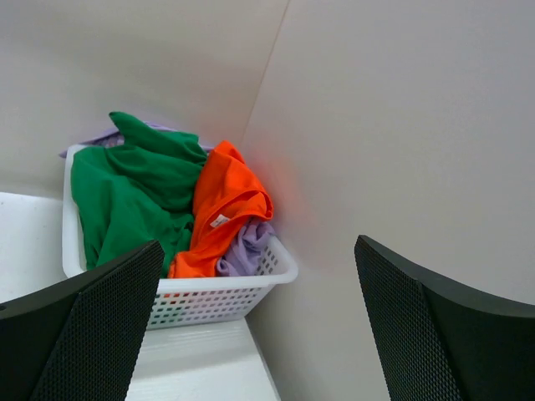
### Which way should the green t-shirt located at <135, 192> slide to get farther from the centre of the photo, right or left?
Left.

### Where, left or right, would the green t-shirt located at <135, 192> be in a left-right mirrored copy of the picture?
Right.

